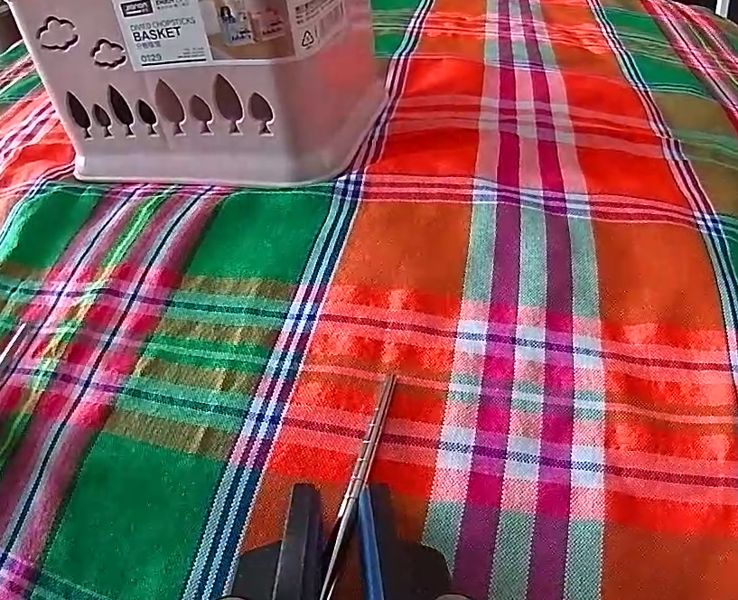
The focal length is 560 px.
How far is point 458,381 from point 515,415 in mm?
18

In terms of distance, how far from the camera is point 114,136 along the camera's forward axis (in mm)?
233

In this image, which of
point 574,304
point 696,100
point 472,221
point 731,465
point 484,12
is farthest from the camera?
point 484,12

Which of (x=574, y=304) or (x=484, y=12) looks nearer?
(x=574, y=304)

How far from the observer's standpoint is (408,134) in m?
0.237

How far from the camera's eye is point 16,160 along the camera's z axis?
0.903ft

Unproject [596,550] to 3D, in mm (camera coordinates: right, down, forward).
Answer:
(54, 57, 112)

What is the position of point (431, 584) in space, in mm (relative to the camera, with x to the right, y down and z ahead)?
(11, 47, 84)

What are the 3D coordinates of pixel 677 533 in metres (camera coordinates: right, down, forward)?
(0.077, 0.054, 0.112)

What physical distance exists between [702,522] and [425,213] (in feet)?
0.444

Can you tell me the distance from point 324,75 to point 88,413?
148 mm

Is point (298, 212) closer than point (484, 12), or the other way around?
point (298, 212)

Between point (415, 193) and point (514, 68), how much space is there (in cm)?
13.9

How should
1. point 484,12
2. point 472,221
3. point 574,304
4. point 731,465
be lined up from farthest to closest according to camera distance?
point 484,12 > point 472,221 > point 574,304 > point 731,465

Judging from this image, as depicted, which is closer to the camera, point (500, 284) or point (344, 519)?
point (344, 519)

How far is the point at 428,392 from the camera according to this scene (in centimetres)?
14.7

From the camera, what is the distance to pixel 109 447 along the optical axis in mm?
142

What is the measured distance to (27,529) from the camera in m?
0.125

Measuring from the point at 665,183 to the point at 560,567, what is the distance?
162mm

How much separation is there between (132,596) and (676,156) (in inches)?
10.31

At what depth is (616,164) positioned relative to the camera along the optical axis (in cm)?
21.3

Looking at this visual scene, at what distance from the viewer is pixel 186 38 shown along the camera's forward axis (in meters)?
0.185

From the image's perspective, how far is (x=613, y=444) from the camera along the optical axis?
130 millimetres
